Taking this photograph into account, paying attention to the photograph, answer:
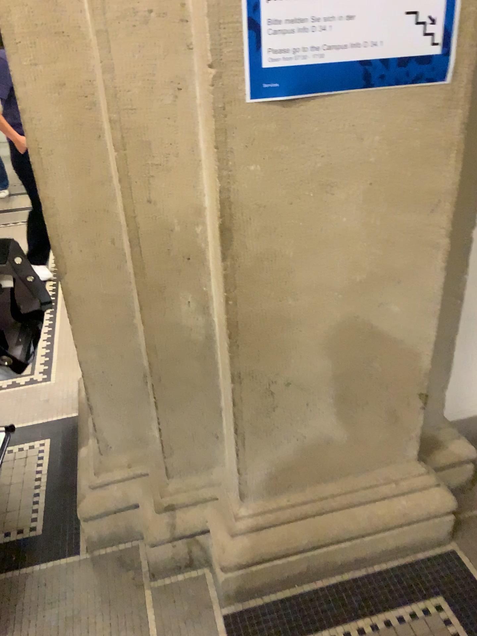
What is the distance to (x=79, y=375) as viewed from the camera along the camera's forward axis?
2.03m

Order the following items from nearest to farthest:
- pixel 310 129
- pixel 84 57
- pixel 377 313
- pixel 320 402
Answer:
1. pixel 310 129
2. pixel 84 57
3. pixel 377 313
4. pixel 320 402

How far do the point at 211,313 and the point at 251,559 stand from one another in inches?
27.1

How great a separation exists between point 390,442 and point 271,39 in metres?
1.08

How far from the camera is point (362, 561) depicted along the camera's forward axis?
5.12ft

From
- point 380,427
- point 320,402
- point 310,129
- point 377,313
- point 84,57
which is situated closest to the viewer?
point 310,129

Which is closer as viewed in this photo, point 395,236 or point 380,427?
point 395,236

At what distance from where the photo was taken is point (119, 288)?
139 cm

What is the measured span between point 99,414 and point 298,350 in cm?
65

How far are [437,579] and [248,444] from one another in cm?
71

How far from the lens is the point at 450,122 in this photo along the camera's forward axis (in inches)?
43.1

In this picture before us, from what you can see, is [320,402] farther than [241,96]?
Yes

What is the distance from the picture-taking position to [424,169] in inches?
44.4

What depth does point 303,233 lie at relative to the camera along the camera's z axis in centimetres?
113

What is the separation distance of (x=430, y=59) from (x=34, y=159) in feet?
2.81

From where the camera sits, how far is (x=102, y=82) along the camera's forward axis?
1.04m

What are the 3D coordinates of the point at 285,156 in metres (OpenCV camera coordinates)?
(0.09, -0.31, 1.04)

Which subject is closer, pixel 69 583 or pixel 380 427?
pixel 380 427

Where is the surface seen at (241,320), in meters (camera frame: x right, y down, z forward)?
(0.00, 0.01, 1.18)

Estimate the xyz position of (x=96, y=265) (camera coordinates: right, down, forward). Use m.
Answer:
(-0.36, -0.13, 1.34)

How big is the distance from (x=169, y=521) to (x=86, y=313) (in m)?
0.64

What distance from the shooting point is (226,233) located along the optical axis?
1.09 metres

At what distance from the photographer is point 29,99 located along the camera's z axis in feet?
3.75
